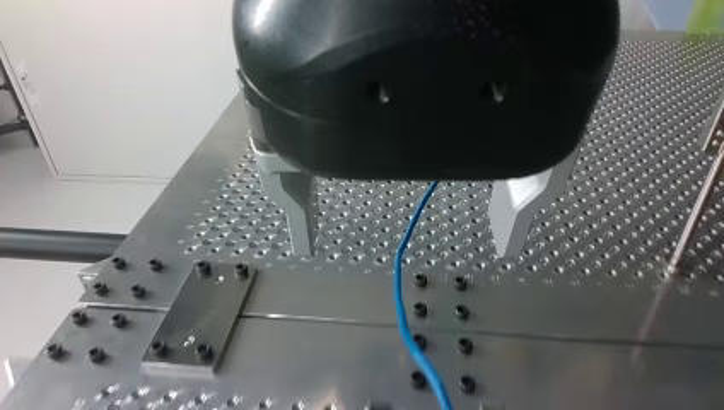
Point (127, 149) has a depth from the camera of 1.72 metres.
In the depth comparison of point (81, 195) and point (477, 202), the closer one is point (477, 202).
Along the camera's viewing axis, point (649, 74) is 0.74 metres out.
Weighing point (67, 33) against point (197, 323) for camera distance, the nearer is point (197, 323).
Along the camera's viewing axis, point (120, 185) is 1.79 metres out.
